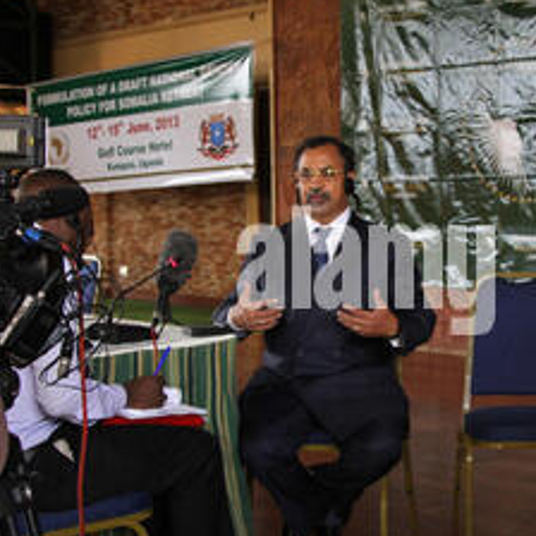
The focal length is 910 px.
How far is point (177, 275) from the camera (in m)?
1.972
